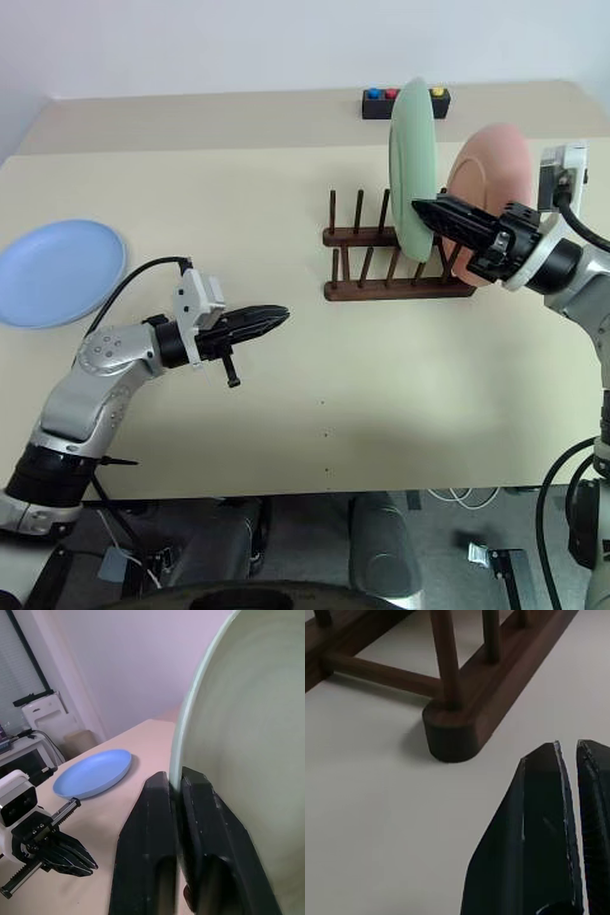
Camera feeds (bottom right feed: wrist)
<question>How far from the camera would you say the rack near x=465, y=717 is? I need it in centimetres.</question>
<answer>19.5 centimeters</answer>
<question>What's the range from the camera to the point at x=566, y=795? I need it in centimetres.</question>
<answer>7.5 centimeters</answer>
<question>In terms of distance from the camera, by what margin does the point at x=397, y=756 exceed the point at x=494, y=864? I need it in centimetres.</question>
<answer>14.1 centimeters</answer>
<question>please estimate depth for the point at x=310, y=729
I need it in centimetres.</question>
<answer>22.8 centimeters</answer>
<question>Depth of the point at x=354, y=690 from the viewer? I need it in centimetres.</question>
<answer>24.8 centimeters</answer>
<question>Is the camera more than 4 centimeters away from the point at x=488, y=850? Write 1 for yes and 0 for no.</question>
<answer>1</answer>
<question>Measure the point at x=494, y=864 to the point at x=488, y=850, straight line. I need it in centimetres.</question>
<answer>0.3 centimeters</answer>
